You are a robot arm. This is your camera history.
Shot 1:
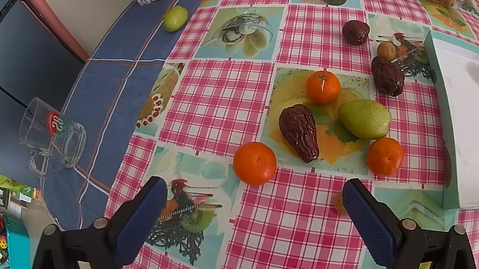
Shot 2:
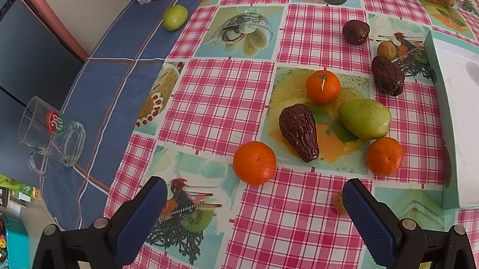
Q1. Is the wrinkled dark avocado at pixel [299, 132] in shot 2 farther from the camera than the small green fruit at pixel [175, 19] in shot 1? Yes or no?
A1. No.

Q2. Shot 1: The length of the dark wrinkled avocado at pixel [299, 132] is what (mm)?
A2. About 53 mm.

